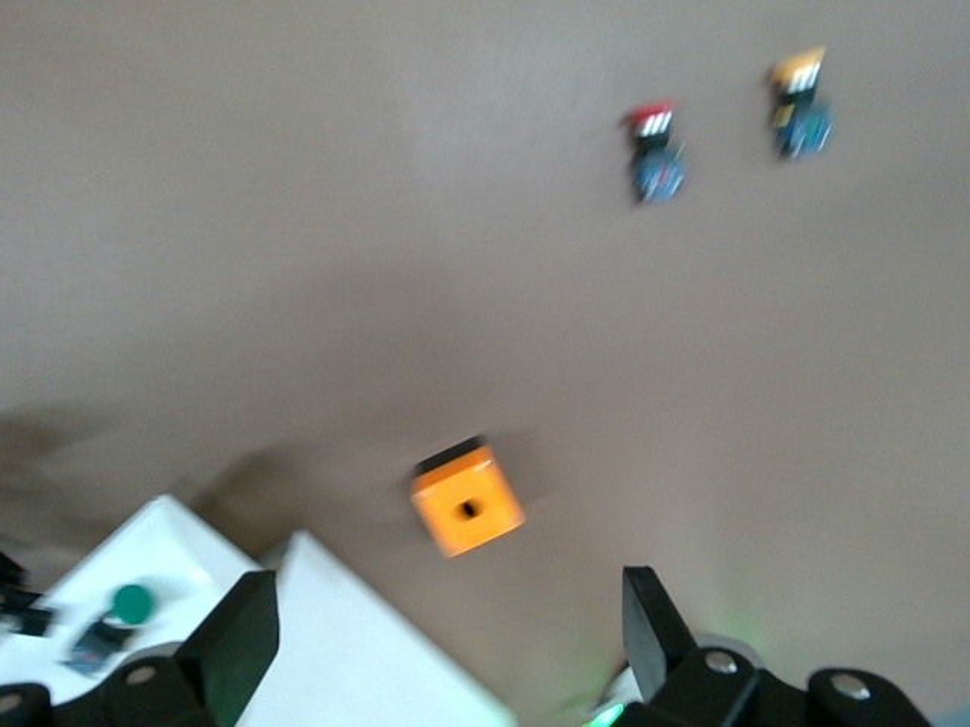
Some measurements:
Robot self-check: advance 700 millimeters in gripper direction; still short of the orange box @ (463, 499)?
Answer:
no
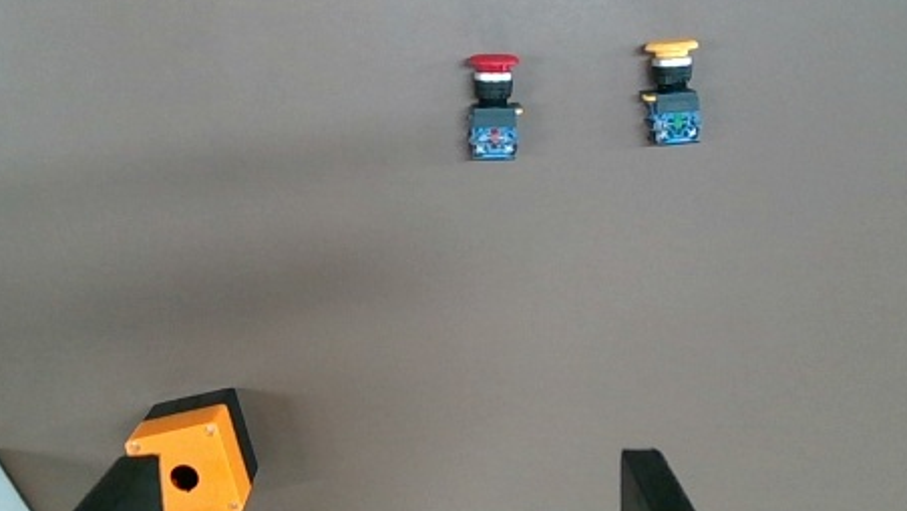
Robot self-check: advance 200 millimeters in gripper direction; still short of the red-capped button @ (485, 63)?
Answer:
yes
